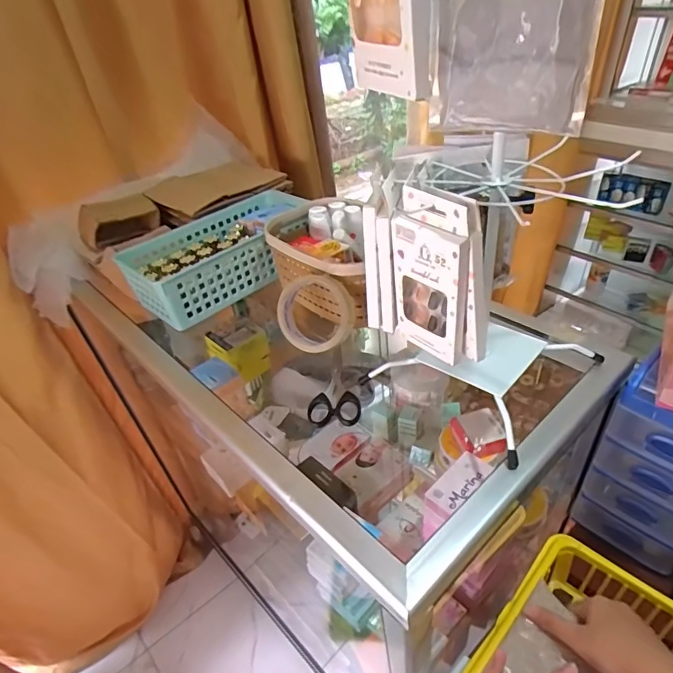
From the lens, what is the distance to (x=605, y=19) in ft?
4.669

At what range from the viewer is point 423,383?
66.7 cm

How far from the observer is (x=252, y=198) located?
0.785 meters

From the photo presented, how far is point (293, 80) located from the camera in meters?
0.895

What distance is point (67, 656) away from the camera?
1.248 m

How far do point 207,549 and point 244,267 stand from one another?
118.4 cm

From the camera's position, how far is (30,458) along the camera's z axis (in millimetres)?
1086

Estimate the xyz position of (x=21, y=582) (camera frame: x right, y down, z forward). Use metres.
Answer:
(-0.810, 0.642, 1.184)

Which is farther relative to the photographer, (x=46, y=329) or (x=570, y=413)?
(x=46, y=329)

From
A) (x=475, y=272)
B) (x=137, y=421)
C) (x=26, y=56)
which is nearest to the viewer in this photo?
(x=475, y=272)

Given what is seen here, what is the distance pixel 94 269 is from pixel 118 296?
0.052 meters

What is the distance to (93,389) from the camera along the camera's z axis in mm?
1044

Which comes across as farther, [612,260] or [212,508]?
[612,260]

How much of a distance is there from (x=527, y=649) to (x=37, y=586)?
1.295 meters

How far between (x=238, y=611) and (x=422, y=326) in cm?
126.8

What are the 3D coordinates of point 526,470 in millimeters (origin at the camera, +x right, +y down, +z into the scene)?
(178, 126, 408)

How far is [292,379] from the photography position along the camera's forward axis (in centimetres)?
82.0

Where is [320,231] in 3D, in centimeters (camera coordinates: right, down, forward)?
(-2.0, -14.6, 67.4)

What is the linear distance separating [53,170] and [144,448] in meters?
0.680

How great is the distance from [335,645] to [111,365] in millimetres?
928

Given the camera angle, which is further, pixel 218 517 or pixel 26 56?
pixel 218 517

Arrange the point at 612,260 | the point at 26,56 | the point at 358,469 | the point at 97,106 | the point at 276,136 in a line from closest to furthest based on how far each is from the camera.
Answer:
the point at 358,469, the point at 26,56, the point at 97,106, the point at 276,136, the point at 612,260

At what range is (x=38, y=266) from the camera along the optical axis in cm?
83.9
